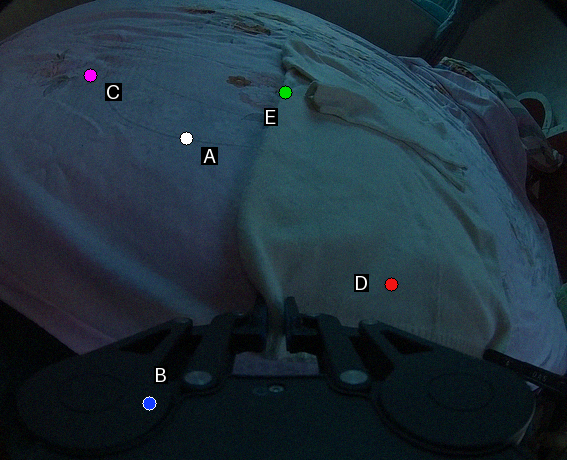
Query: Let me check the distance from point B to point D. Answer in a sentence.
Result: The 3D distance between point B and point D comes to 18.1 cm.
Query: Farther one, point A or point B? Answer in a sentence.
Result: Out of point A and point B, the one further from the camera is point A.
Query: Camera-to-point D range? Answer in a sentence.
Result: The z-distance from the camera to point D is 18.5 cm.
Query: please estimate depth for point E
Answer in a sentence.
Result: The estimated depth of point E from the camera is 27.1 cm.
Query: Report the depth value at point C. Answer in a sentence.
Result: Measured from the camera, point C is 19.5 cm away.
